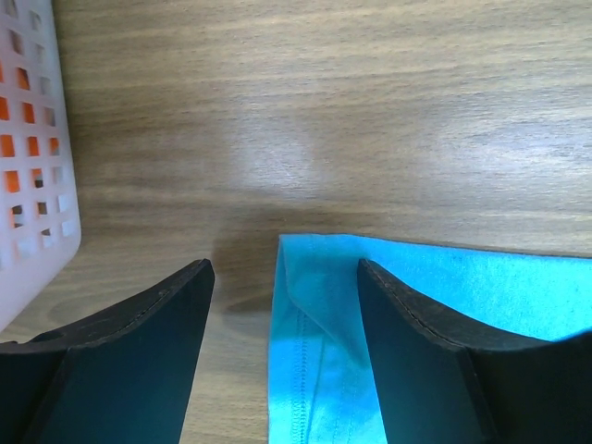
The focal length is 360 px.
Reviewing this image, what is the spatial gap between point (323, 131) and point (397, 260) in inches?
2.37

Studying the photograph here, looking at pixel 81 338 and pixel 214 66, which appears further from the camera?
pixel 214 66

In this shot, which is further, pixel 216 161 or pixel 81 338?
pixel 216 161

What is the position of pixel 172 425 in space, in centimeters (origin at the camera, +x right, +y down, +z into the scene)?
(-3.7, 5.8, 10.4)

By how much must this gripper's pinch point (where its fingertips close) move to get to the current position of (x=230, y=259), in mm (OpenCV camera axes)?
(-24, -2, 8)

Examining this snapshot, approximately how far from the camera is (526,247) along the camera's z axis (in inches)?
5.64

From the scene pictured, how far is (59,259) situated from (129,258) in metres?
0.030

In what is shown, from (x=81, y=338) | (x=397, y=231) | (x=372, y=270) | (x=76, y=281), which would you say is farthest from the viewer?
(x=76, y=281)

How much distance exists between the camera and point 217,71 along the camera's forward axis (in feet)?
0.467

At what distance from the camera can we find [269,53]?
0.139 meters

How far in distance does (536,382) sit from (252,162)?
0.123 metres

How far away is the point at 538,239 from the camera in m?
0.142

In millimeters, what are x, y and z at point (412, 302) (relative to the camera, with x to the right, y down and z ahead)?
(30, 20, 96)

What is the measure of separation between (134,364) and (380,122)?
0.378 ft

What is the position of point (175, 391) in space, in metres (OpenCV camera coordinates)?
(-0.037, 0.049, 0.107)

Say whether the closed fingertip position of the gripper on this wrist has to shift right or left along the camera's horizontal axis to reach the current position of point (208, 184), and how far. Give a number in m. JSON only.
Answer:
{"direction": "left", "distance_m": 0.032}

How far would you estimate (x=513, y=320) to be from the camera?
149 mm

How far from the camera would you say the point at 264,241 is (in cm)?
15.4

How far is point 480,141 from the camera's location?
13.7 cm

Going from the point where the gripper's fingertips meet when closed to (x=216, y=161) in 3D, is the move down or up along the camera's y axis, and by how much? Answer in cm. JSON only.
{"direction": "up", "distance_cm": 4.3}

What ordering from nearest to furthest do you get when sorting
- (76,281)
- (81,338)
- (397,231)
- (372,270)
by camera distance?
1. (81,338)
2. (372,270)
3. (397,231)
4. (76,281)

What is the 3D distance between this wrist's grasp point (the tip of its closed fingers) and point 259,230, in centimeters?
1.9

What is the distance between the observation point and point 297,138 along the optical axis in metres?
0.144

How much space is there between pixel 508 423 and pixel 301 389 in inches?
5.03

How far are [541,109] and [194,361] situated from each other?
15.6 centimetres

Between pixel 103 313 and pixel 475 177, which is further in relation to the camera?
pixel 475 177

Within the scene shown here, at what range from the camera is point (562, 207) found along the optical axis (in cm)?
13.9
